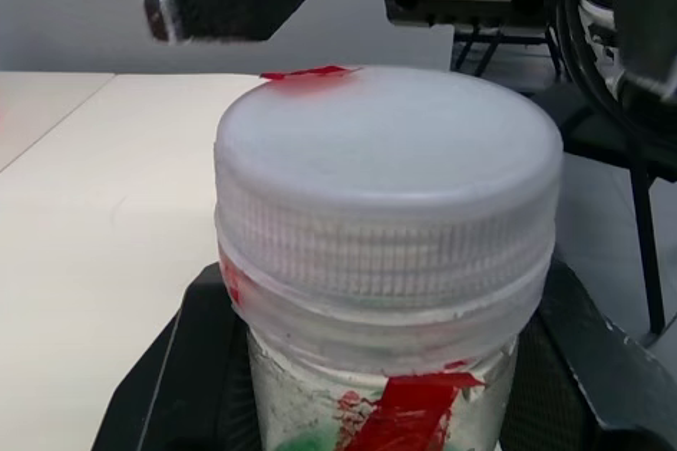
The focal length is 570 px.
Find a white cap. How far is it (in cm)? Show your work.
Position in the image: (452, 163)
Edge pixels: (216, 187), (553, 216)
Size in the image = sqrt((553 - 216)**2 + (216 - 187)**2) = 338 px
Physical size ~ 3.5 cm
Distance from the camera = focal length * physical size / size in the image = 570 * 3.5 / 338 = 5.9 cm
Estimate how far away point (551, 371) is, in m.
0.060
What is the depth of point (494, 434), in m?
0.067
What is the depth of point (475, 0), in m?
0.108
